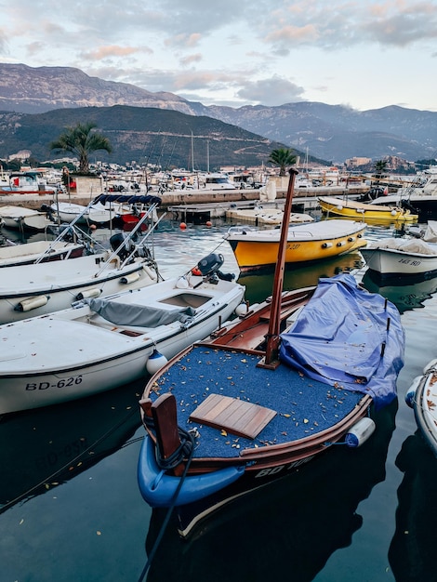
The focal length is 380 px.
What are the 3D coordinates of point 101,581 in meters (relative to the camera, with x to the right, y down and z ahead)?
(-1.35, 3.35, 4.38)

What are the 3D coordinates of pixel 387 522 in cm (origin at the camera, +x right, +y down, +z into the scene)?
(235, 321, 528)

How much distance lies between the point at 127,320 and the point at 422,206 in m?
40.7

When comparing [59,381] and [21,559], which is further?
[59,381]

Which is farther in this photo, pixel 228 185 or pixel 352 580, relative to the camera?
pixel 228 185

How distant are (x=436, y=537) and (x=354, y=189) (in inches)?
2381

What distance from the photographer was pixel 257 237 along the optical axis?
59.0 ft

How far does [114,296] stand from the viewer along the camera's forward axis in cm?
1078

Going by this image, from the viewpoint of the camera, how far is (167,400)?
4395 mm

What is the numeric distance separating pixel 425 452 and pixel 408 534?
2.04 metres

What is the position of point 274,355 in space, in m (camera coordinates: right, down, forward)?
(1.03, 1.18, 6.93)

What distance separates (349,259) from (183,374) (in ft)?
59.7

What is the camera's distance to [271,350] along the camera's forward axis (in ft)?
22.3

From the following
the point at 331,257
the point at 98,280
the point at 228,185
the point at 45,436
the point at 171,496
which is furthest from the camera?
the point at 228,185

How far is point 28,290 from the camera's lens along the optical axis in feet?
36.4

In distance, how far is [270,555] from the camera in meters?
4.67

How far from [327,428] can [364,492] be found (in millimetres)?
1455

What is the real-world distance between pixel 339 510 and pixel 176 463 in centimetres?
266

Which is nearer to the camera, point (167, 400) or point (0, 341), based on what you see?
point (167, 400)

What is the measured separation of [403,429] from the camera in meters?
7.33

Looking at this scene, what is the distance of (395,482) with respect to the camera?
237 inches

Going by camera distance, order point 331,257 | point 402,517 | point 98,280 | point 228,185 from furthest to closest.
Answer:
point 228,185 → point 331,257 → point 98,280 → point 402,517

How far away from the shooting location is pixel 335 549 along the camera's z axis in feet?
15.8
